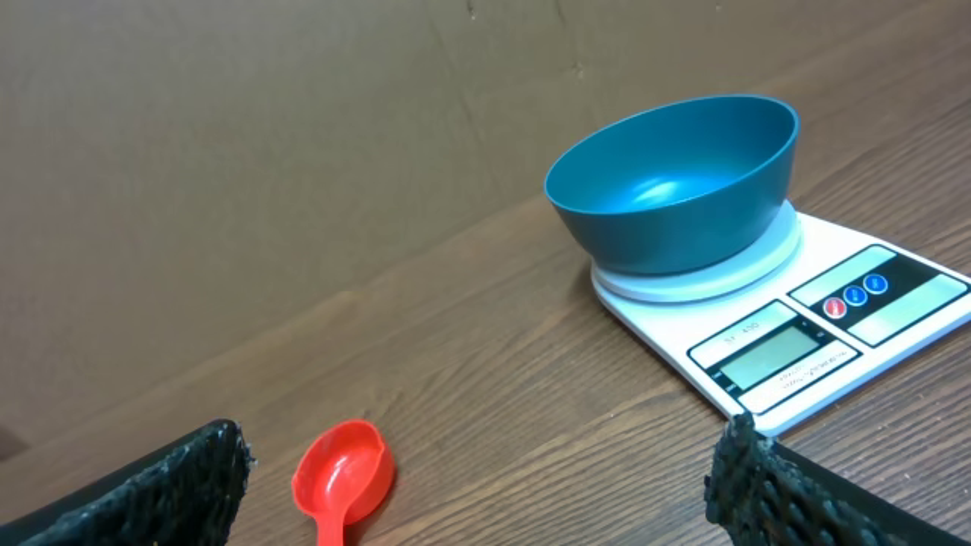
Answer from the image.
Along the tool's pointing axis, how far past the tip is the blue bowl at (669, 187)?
32.6 centimetres
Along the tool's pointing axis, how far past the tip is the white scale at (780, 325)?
16.8 centimetres
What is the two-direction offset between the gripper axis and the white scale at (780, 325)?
Right by 16.8 centimetres; down by 7.7 centimetres
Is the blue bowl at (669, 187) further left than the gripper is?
No
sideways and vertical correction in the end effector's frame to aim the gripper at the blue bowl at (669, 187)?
Right by 15.1 centimetres; down by 4.2 centimetres
